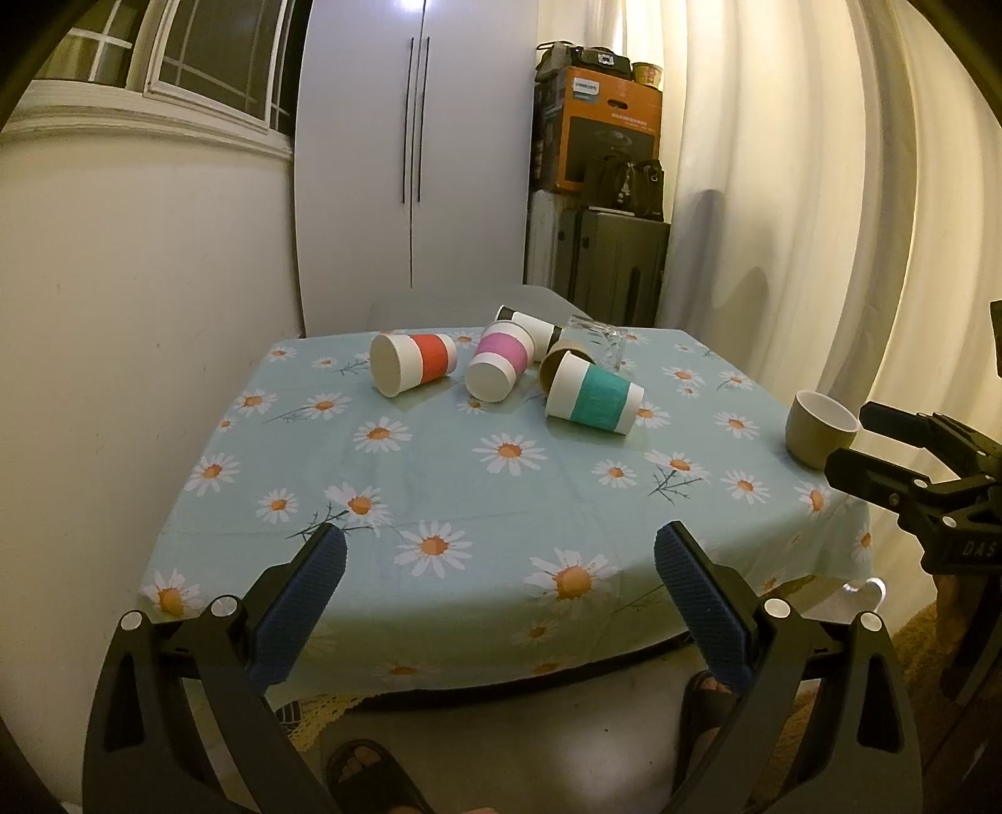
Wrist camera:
teal-banded cup in frame: yes
pink-banded cup position in the image: x=499, y=367
table pixel: x=501, y=501
